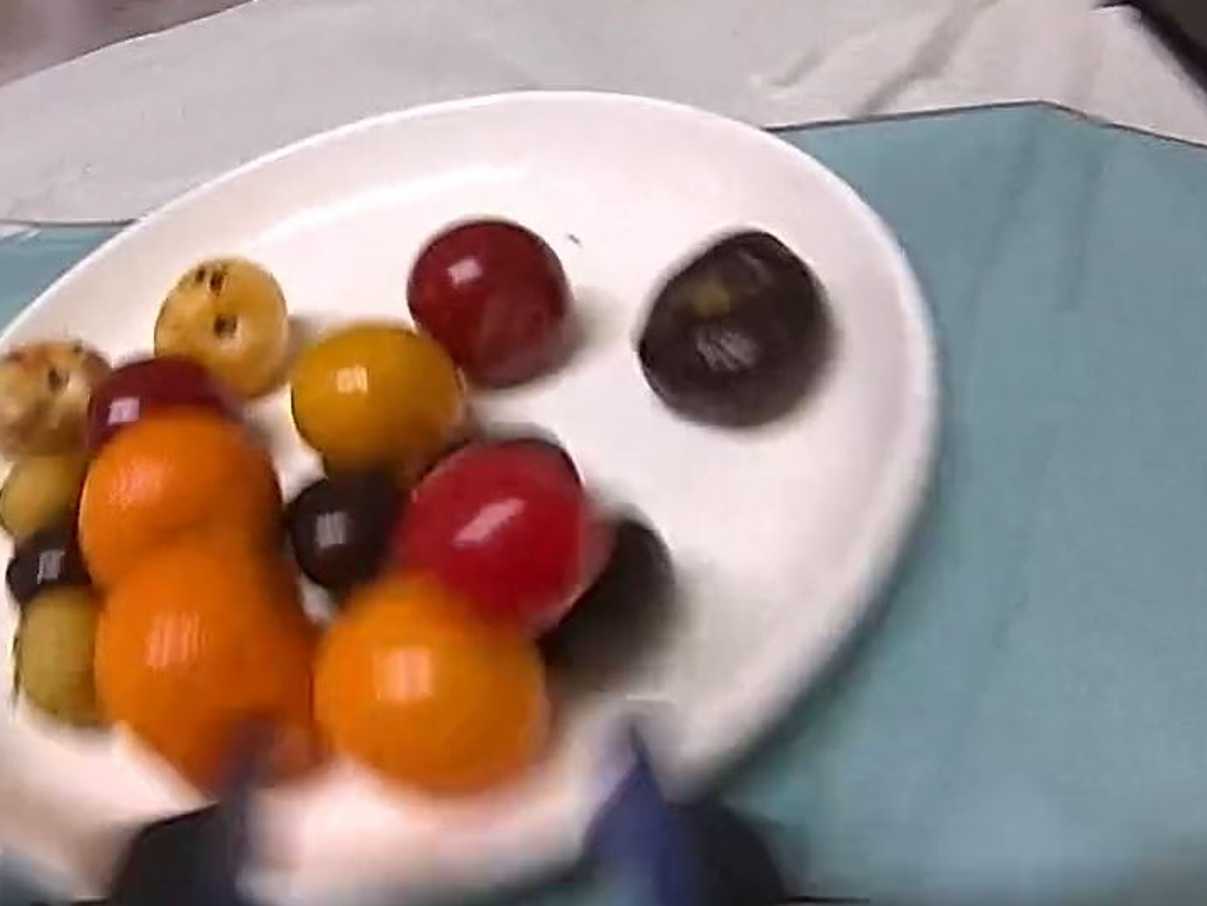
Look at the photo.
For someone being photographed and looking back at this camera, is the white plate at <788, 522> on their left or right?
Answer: Left
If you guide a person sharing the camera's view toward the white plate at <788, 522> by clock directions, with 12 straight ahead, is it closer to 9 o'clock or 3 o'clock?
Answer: 3 o'clock
